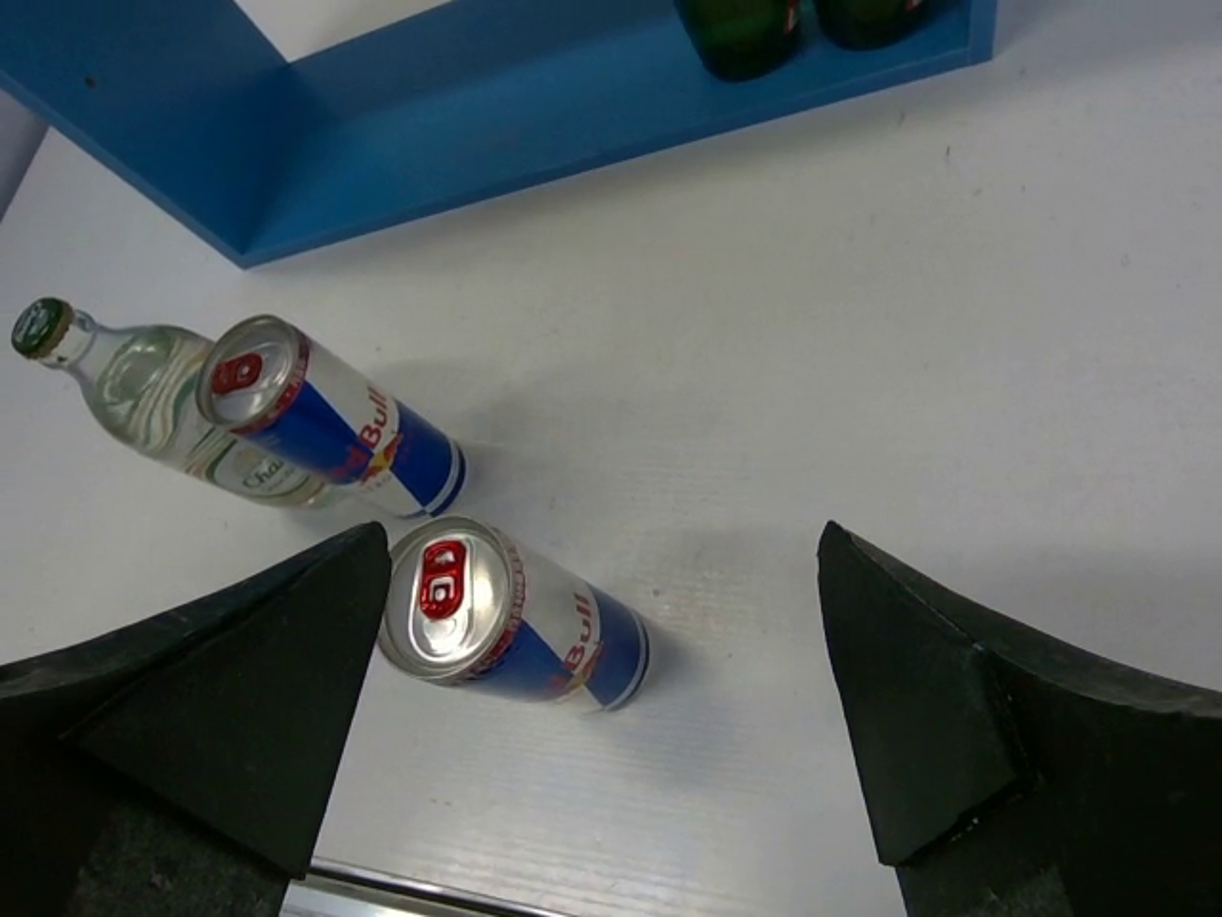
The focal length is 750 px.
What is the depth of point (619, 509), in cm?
36.9
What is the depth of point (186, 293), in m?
0.563
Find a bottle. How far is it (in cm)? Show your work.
Pixel: (138, 373)
Endpoints: (61, 301), (293, 505)
Apparent size = √((293 - 61)² + (505 - 301)²) = 309 px
Real size ≈ 14.5 cm
Distance from the camera = focal length · real size / apparent size = 750 · 14.5 / 309 = 35.2 cm
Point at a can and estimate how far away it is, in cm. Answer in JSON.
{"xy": [277, 390], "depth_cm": 29.2}
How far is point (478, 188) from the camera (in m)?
0.481
